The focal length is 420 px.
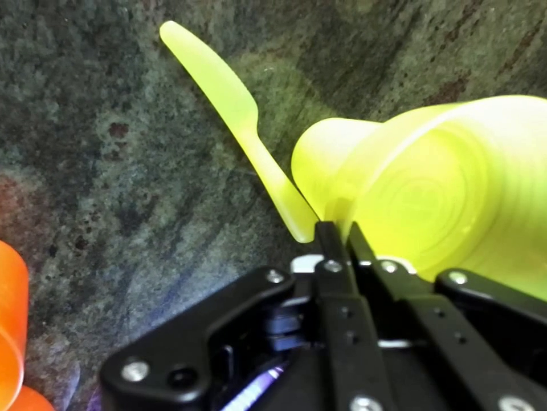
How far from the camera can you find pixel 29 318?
0.860 feet

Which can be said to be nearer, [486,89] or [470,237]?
[470,237]

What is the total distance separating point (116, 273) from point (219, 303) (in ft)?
0.61

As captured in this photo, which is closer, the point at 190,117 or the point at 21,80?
the point at 21,80

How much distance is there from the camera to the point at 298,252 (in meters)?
0.32

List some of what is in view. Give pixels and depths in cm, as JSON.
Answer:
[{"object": "dark granite counter", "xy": [79, 75], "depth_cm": 22.0}]

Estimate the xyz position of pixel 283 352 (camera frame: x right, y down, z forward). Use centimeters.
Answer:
(0.3, 4.3, 12.2)

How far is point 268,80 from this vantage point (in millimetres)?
258

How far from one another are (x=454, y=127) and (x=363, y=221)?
0.196ft

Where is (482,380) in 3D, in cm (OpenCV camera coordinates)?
(3.7, 3.1, 7.5)

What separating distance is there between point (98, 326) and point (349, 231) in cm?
20.6

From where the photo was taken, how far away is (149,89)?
0.772 ft

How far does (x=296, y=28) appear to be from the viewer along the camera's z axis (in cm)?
25.2

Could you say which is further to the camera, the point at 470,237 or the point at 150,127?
the point at 150,127

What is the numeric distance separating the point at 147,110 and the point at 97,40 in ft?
0.14

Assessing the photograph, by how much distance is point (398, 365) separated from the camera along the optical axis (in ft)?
0.29

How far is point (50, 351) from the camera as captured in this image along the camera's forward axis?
276 millimetres

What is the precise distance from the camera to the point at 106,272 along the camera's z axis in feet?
0.88
